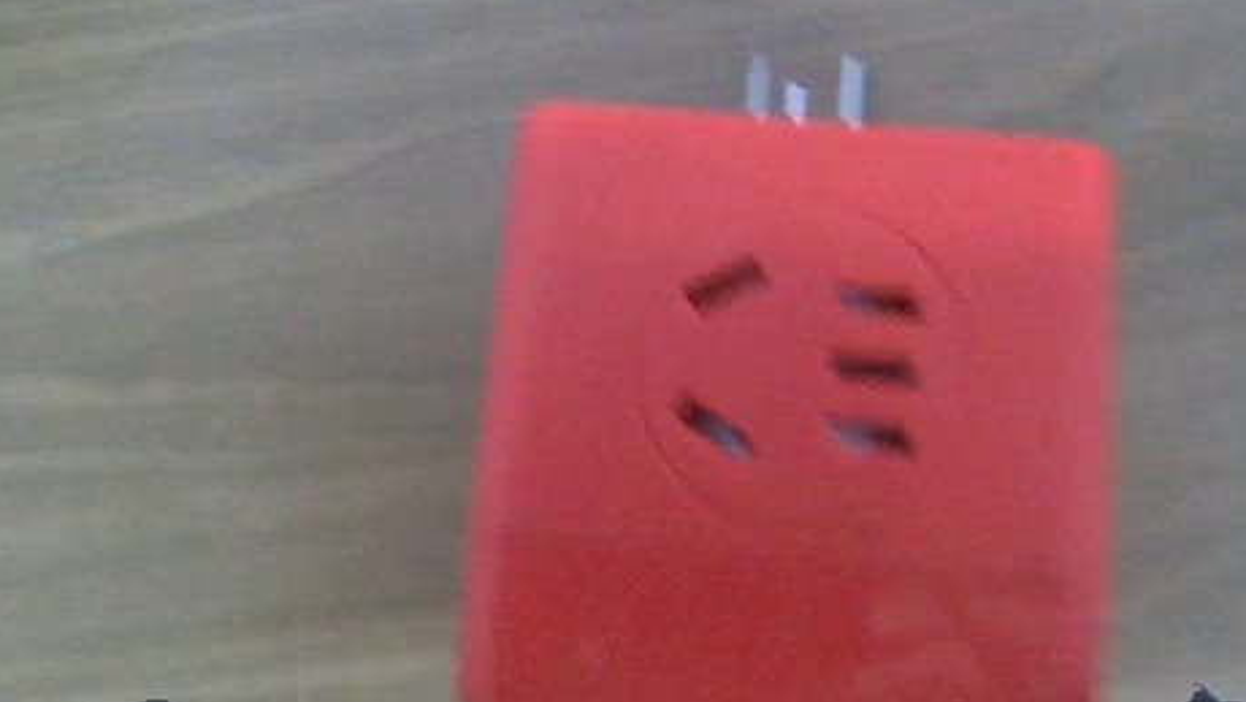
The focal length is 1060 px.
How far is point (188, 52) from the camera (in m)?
0.169
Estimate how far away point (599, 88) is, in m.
0.166
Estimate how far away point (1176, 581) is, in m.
0.152
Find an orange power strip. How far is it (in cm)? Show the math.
Position in the image: (795, 472)
Endpoints: (486, 404), (1109, 455)
Apparent size = sqrt((1109 - 486)^2 + (455 - 404)^2) = 625 px
True size ≈ 5.8 cm
Depth = focal length * true size / apparent size = 1060 * 5.8 / 625 = 9.8 cm
